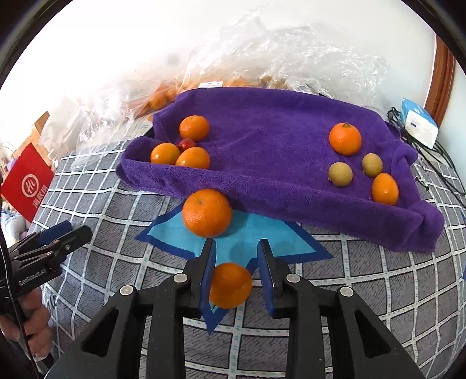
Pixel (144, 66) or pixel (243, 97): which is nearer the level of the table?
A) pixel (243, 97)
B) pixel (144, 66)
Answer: A
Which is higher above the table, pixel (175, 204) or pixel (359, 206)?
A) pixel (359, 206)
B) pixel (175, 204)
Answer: A
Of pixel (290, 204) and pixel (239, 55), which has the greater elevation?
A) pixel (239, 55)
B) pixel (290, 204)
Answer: A
